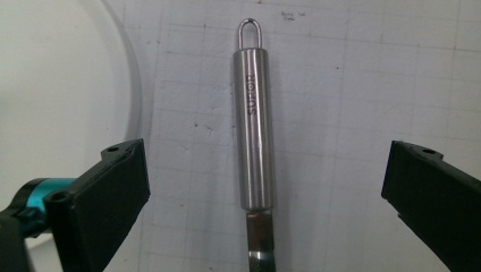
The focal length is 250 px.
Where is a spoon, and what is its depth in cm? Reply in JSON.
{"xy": [253, 128], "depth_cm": 15.2}
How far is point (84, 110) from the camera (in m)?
0.157
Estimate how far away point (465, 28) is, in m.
0.163
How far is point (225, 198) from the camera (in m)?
0.166
